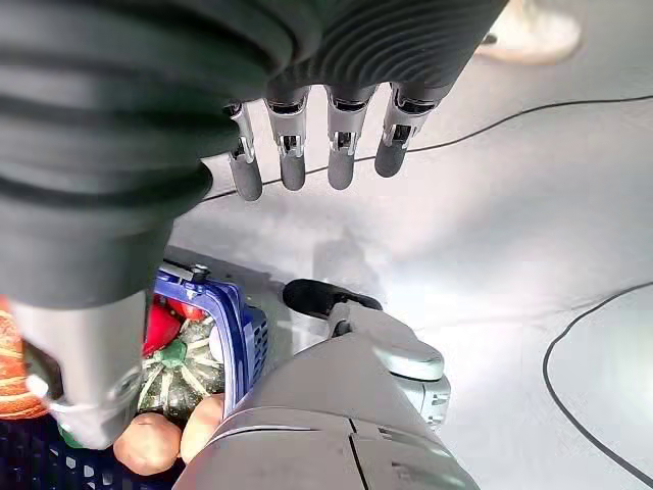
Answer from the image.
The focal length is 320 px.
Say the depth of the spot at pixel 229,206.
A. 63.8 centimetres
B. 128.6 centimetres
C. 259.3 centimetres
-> A
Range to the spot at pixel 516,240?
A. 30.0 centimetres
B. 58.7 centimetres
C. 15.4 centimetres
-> B
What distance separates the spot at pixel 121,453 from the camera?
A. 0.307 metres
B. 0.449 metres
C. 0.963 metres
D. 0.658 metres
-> B
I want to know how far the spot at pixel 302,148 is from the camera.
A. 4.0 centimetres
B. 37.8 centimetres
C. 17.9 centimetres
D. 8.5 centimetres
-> C
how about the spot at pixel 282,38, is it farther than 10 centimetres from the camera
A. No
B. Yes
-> A
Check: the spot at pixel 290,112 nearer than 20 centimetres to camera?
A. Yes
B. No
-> A
